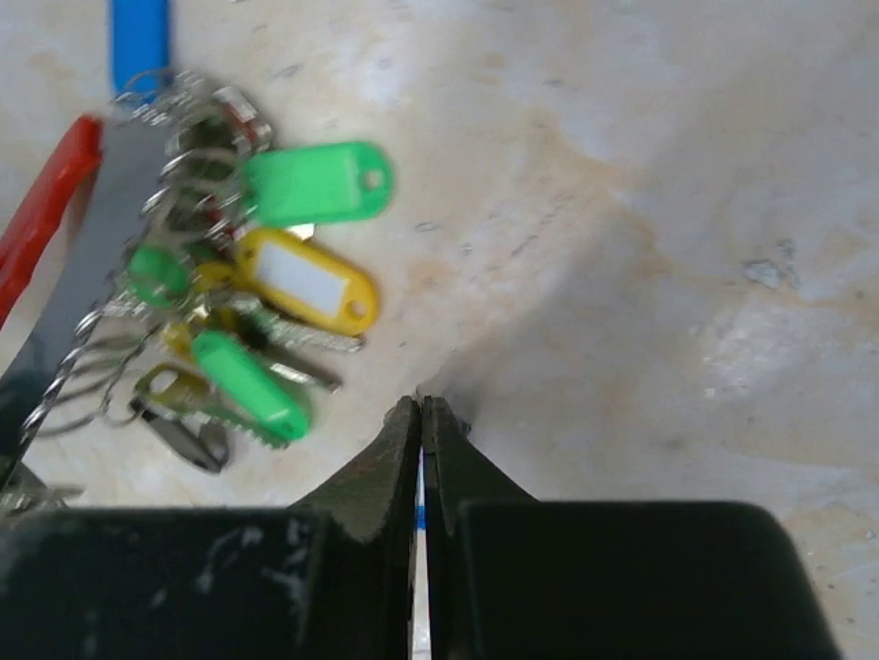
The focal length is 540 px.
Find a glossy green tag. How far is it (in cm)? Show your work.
Pixel: (339, 182)
Opposite edges: (316, 145), (324, 222)
Apparent span = √((324 − 316)² + (222 − 145)²) = 77 px
Real span ≈ 2.2 cm
Depth = focal length × real span / apparent span = 540 × 2.2 / 77 = 15.4 cm
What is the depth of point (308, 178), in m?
0.16
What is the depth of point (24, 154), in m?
0.20
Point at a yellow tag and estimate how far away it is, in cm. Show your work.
Pixel: (316, 288)
Opposite edges: (238, 242), (373, 321)
Apparent span = √((373 − 238)² + (321 − 242)²) = 156 px
Real span ≈ 5.0 cm
Depth = focal length × real span / apparent span = 540 × 5.0 / 156 = 17.3 cm
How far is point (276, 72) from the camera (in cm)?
15.7
